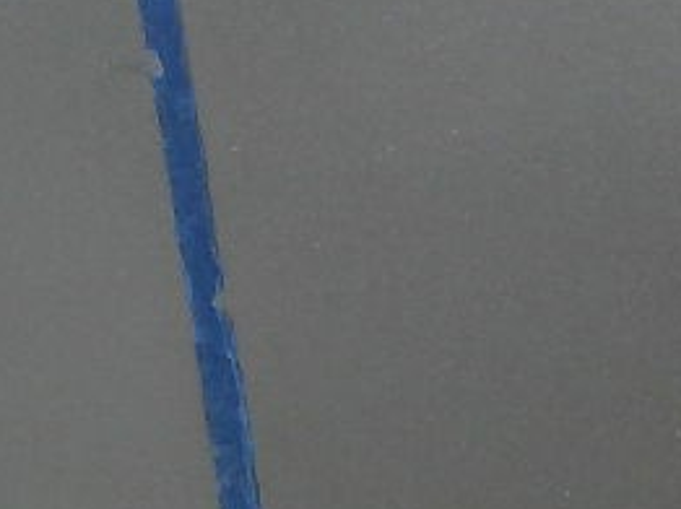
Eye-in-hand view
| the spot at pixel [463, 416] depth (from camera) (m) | 0.263 |
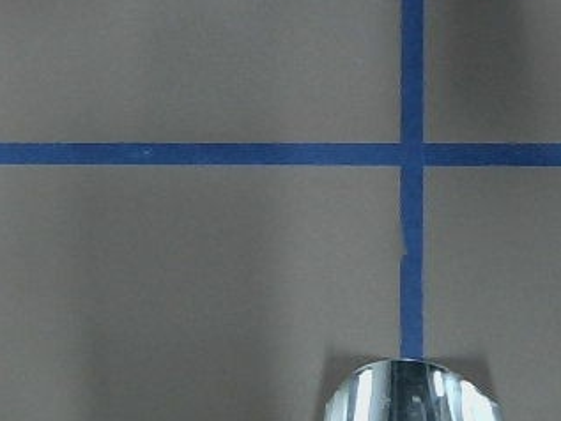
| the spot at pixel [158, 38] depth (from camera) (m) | 0.368 |
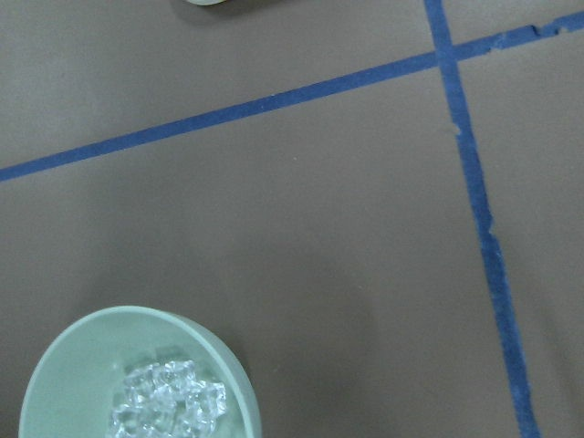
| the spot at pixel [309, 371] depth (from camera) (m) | 0.245 |
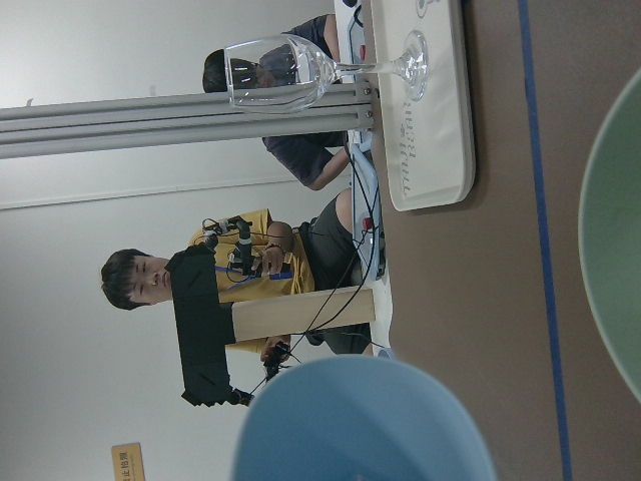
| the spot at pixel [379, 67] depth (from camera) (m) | 0.480 |
